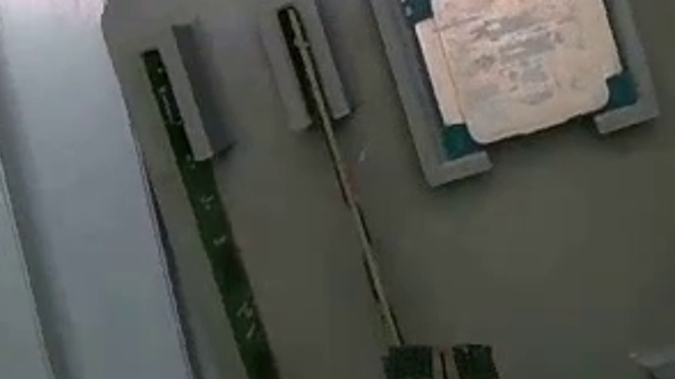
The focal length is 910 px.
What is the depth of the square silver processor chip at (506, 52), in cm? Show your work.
True size: about 4.9 cm
Opposite edges: (428, 75), (606, 23)
Size in the image = sqrt((606 - 428)^2 + (75 - 23)^2) = 185 px
Distance = focal length * true size / size in the image = 910 * 4.9 / 185 = 24.1 cm
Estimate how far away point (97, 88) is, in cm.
25.4
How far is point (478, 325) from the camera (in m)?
0.252
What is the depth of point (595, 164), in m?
0.251
